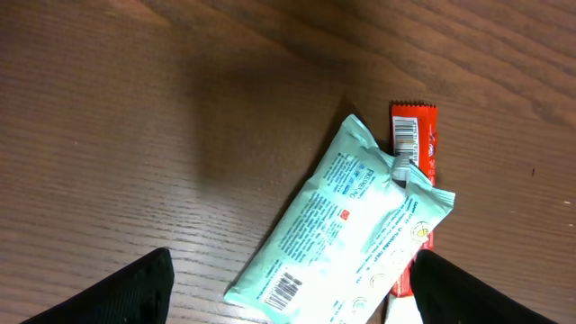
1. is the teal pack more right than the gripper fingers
yes
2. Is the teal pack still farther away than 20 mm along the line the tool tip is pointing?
yes
